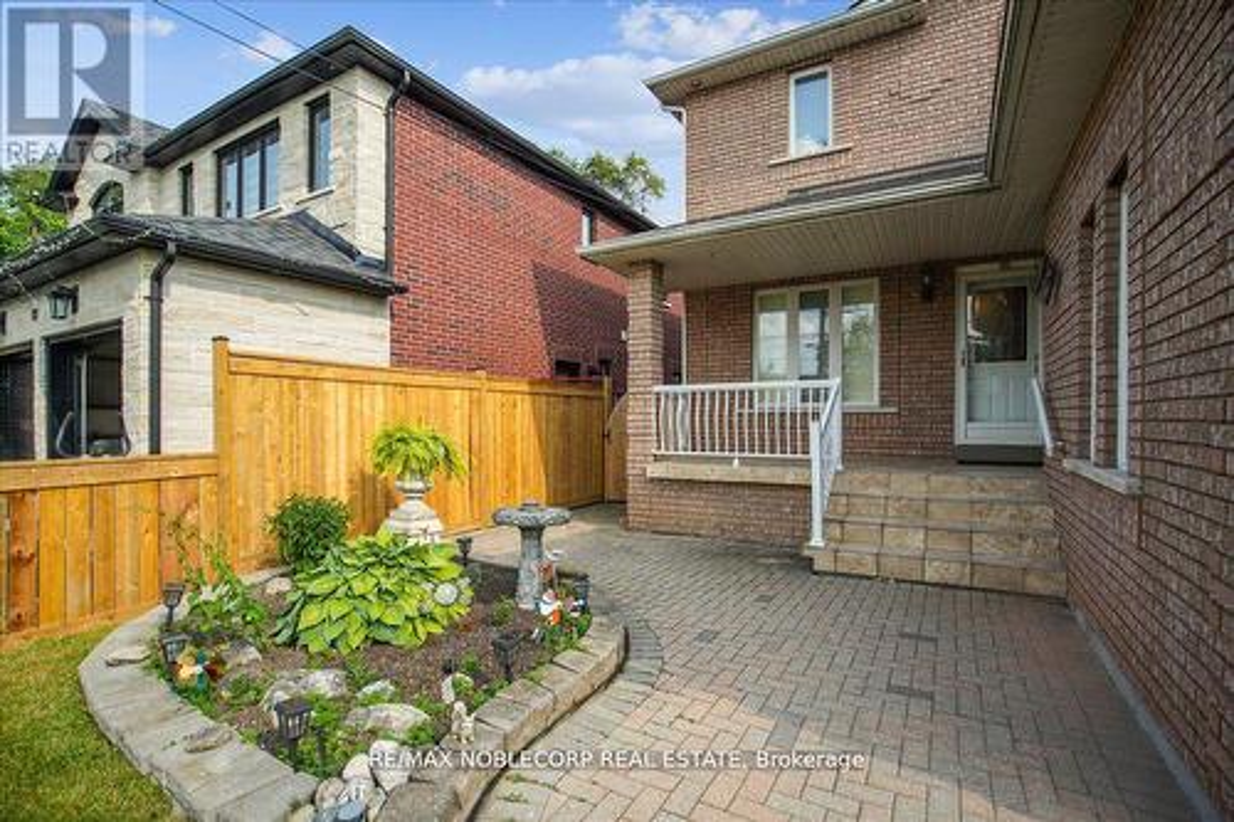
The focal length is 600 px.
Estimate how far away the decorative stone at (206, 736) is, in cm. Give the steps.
Edge pixels: (184, 750), (232, 729)
Real size ~ 22.5 cm
Apparent size = sqrt((232 - 184)**2 + (750 - 729)**2) = 52 px
Distance = focal length * real size / apparent size = 600 * 22.5 / 52 = 259.6 cm
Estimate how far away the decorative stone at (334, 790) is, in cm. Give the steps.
Edge pixels: (346, 765), (318, 815)
Real size ~ 21.0 cm
Apparent size = sqrt((346 - 318)**2 + (815 - 765)**2) = 57 px
Distance = focal length * real size / apparent size = 600 * 21.0 / 57 = 221.1 cm
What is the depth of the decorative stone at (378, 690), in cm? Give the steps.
Edge pixels: (355, 696), (395, 687)
Real size ~ 20.6 cm
Apparent size = sqrt((395 - 355)**2 + (696 - 687)**2) = 41 px
Distance = focal length * real size / apparent size = 600 * 20.6 / 41 = 301.5 cm
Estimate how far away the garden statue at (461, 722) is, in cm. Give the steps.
Edge pixels: (462, 700), (462, 744)
Real size ~ 19.1 cm
Apparent size = 744 - 700 = 44 px
Distance = focal length * real size / apparent size = 600 * 19.1 / 44 = 260.5 cm
